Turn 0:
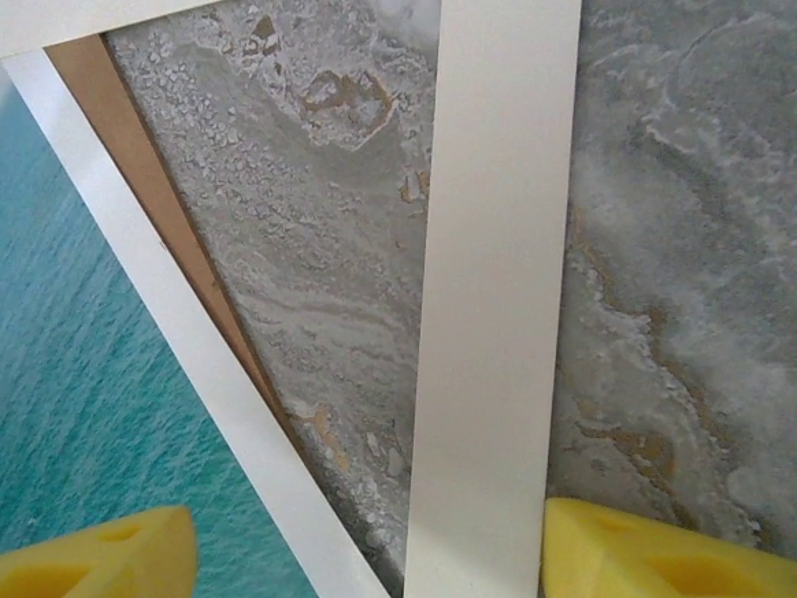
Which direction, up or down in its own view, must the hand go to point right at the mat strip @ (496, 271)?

Up.

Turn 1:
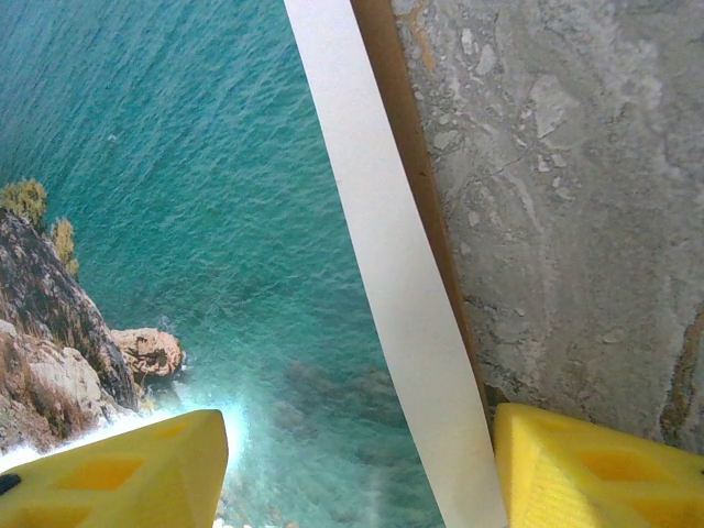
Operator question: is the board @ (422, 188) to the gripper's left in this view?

No.

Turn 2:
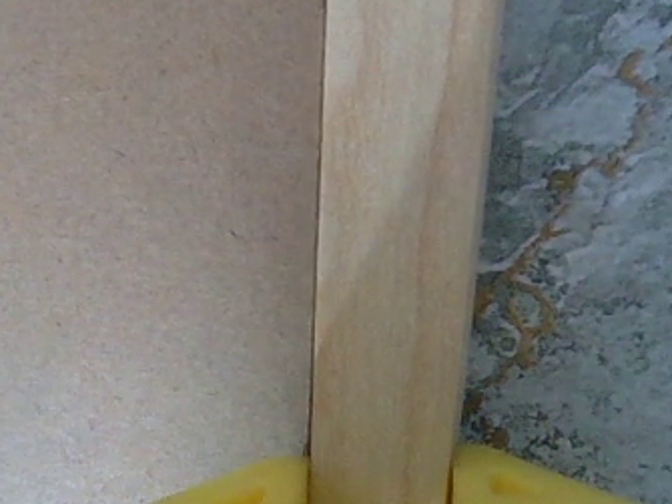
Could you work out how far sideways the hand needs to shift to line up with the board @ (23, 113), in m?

Left by 0.045 metres.

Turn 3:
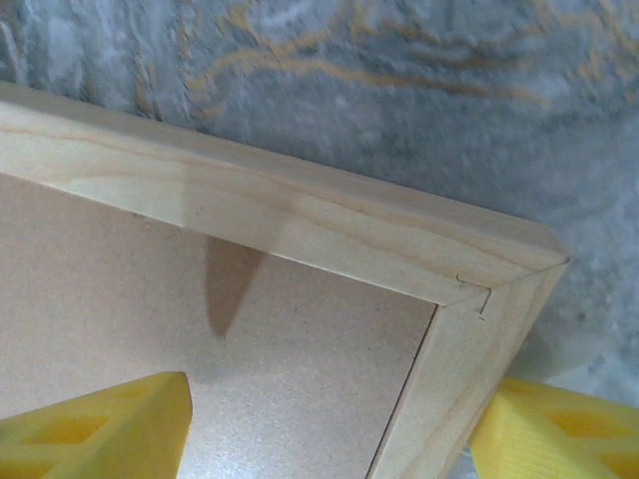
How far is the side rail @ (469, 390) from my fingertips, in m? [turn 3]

0.033 metres.

